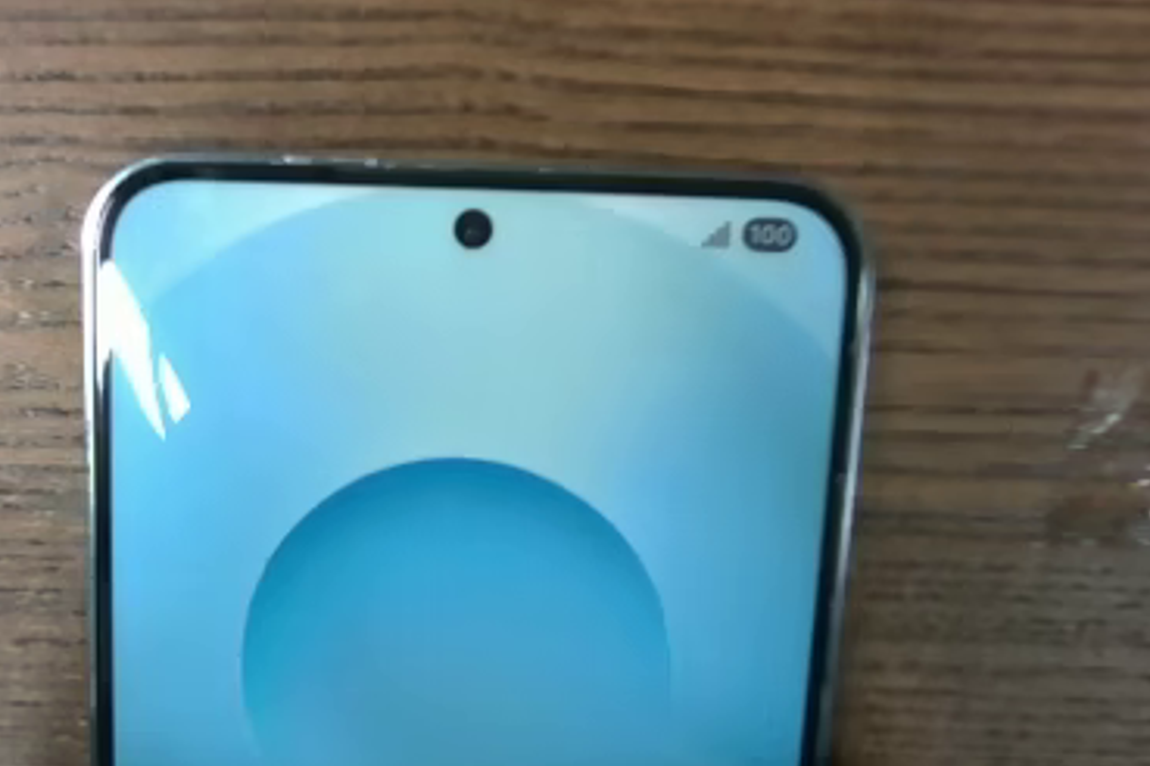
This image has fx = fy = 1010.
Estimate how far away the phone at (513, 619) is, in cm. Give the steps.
Physical size ≈ 7.3 cm
Endpoints: (95, 619), (836, 619)
Size in pixels = 836 - 95 = 741 px
Distance from the camera = focal length * physical size / size in pixels = 1010 * 7.3 / 741 = 10.0 cm
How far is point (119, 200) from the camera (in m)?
0.094
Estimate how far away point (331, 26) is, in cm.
9.5
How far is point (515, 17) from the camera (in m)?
0.094
